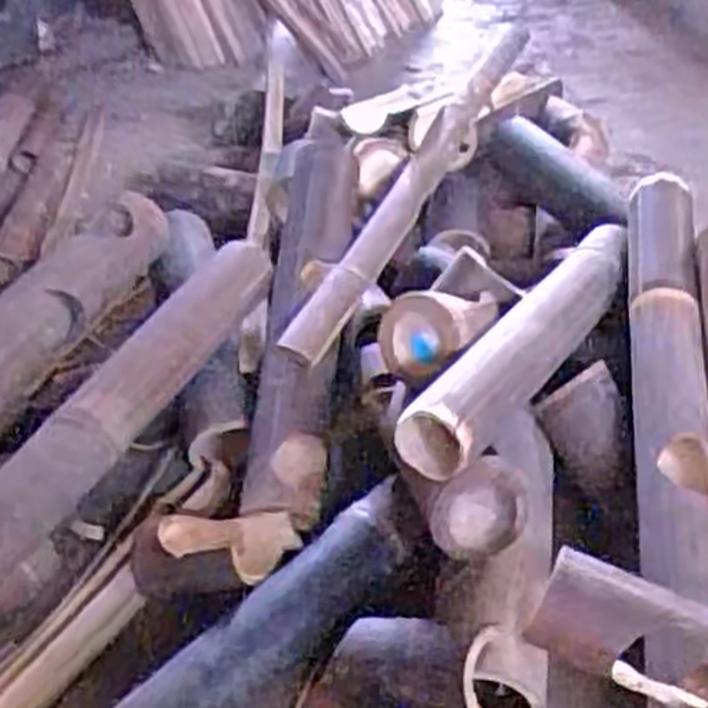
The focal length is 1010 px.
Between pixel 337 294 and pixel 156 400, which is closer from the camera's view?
pixel 156 400

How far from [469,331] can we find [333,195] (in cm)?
44.5

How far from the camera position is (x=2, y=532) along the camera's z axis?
0.810 meters

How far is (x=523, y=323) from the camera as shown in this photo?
80.7 centimetres

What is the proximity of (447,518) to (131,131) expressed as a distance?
1.101 metres

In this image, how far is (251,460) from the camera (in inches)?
36.74

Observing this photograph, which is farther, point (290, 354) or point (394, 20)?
point (394, 20)

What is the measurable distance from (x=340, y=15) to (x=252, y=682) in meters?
1.614

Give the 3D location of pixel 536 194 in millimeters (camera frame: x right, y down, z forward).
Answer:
(220, -192, 1226)

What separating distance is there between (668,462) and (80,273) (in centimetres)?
60.5

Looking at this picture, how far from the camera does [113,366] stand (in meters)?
0.915

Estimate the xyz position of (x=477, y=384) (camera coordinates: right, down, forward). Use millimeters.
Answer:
(89, 22, 724)

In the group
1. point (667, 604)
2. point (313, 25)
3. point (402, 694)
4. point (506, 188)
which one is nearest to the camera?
point (667, 604)

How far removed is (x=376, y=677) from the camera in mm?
732

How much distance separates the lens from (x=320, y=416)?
0.939 meters

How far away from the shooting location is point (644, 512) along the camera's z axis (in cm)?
75.9

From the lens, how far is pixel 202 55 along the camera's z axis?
206.0 cm

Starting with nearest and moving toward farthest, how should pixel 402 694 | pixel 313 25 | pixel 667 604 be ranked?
pixel 667 604 → pixel 402 694 → pixel 313 25

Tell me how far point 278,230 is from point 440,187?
0.228 metres

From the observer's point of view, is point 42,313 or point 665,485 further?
point 42,313

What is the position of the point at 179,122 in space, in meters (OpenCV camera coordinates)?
(-0.284, -0.378, 1.695)

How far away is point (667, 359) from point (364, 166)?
48.4 cm

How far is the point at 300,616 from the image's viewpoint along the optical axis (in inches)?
30.78
